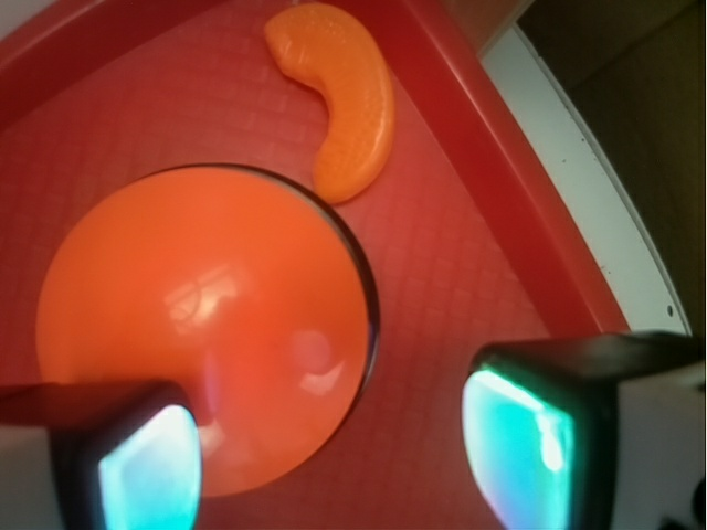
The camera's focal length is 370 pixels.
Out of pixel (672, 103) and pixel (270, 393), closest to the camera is pixel (270, 393).
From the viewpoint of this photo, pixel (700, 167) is 4.6 inches away.
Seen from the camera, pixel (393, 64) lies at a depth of 4.6 inches.
